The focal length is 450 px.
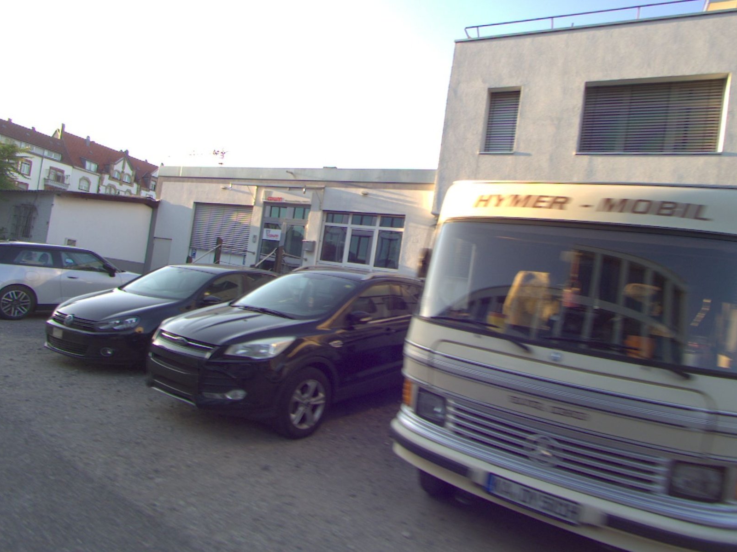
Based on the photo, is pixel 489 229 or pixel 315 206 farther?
pixel 315 206

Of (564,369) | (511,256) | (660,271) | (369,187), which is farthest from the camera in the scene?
(369,187)

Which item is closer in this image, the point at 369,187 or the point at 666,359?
the point at 666,359

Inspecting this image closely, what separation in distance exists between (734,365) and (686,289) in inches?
39.7

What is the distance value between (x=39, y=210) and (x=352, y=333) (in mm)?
15552

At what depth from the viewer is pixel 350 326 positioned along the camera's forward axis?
4.98m

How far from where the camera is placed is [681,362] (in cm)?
249

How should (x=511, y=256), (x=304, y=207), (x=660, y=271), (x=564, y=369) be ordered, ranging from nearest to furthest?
1. (x=564, y=369)
2. (x=660, y=271)
3. (x=511, y=256)
4. (x=304, y=207)

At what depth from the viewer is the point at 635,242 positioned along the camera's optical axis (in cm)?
281

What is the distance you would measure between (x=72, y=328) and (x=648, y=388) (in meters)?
6.28

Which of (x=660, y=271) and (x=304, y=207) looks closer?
(x=660, y=271)

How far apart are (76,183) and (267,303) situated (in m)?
90.3

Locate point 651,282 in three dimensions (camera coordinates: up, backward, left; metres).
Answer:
(-0.05, -3.97, -2.52)

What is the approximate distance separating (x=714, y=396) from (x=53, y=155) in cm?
9348

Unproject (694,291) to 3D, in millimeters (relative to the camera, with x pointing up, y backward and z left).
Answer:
(-131, -3794, -2781)

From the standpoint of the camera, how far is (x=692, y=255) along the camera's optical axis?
2.72 meters

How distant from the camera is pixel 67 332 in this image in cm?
579

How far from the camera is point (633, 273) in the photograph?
4.04m

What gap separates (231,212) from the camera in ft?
55.1

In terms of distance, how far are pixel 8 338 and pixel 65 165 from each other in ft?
282

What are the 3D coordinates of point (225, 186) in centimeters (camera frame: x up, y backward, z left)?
(313, -1681, 523)

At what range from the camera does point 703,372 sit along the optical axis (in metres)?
2.28

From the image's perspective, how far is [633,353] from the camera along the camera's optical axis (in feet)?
7.99
